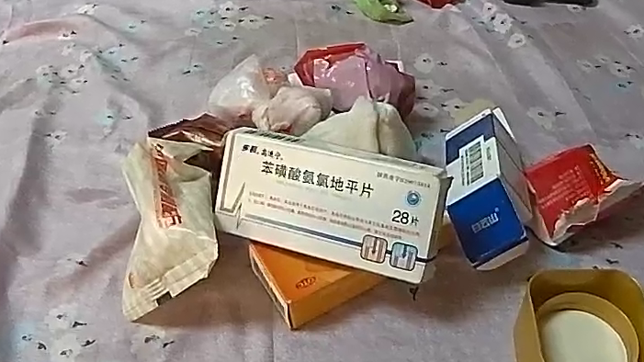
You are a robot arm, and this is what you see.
For my lab report, what is the width of the white box at [353, 209], in centimetres?
Answer:
5.2 cm.
What's the camera's distance to the white box at [353, 209], in centimetres?
Answer:
25.6 cm.
